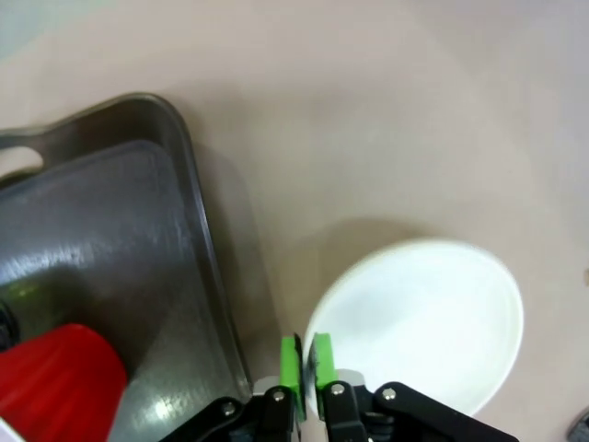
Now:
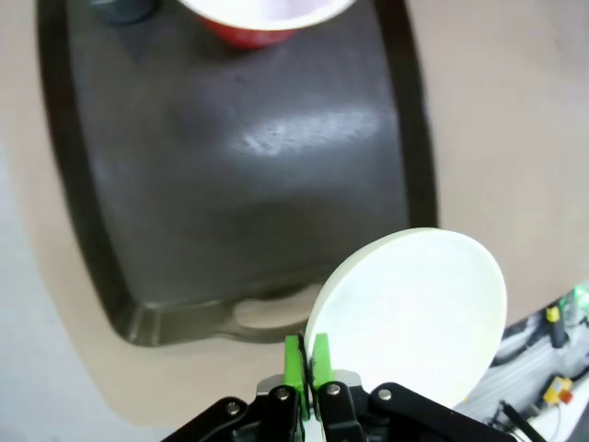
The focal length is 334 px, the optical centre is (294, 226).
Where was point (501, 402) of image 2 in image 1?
out of view
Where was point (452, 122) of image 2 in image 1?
out of view
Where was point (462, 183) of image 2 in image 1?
out of view
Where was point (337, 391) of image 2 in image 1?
on the gripper
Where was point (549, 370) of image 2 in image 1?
out of view
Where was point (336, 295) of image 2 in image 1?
moved
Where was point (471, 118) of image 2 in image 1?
out of view
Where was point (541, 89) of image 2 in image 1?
[526, 368]
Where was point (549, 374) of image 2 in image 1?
out of view
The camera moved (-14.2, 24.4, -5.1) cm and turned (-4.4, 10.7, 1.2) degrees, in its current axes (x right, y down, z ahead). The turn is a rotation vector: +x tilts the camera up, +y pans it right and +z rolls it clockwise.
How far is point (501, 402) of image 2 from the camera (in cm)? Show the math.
Same point in image 1: out of view, so can't triangulate
Estimated depth ≈ 53.5 cm
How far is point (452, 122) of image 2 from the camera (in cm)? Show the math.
Same point in image 1: out of view, so can't triangulate
Estimated depth ≈ 27.1 cm
